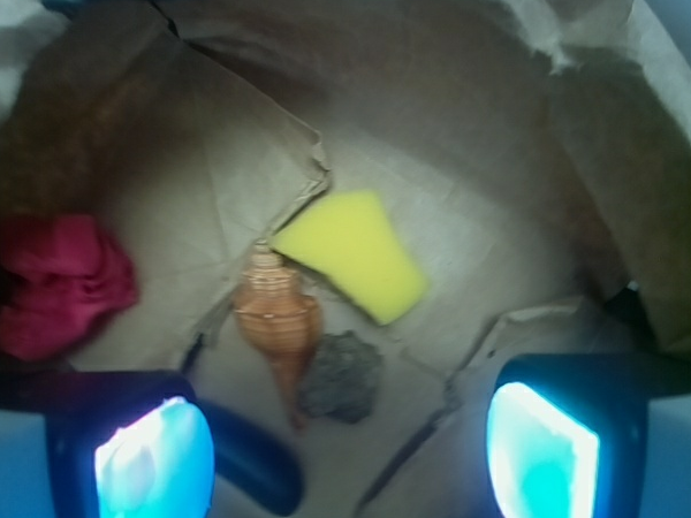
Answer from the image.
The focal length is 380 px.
Operator: is the camera less than 9 centimetres away from the point at (341, 231)
Robot: Nope.
Operator: distance camera the point at (455, 311)
[cm]
Robot: From the viewpoint of this photo, the point at (455, 311) is 17.6 centimetres away.
Operator: Roughly how far is the point at (298, 428) from the point at (341, 231) in the actual scene in cm?
Robot: The actual distance between the point at (298, 428) and the point at (341, 231) is close to 9.3 centimetres.
Operator: Can you estimate how far the point at (227, 296) is from the point at (265, 88) in cm?
Robot: The straight-line distance between the point at (265, 88) and the point at (227, 296) is 9.6 centimetres.
Operator: camera to the point at (265, 88) distance pls
[cm]
Robot: In this image, the depth of the point at (265, 88) is roughly 17.1 centimetres.
